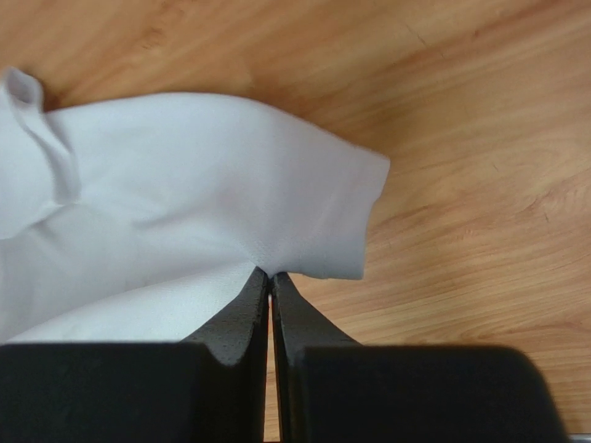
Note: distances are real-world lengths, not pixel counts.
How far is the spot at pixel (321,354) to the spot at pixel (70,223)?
Around 41 centimeters.

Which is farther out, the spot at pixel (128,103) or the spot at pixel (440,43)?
I think the spot at pixel (128,103).

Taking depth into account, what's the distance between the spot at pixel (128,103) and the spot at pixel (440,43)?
The distance is about 23 centimeters.

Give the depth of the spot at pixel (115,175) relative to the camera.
The spot at pixel (115,175) sits about 33 centimeters away.

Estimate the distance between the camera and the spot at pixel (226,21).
Around 28 centimeters.

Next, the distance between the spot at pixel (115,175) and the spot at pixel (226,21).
16 centimeters

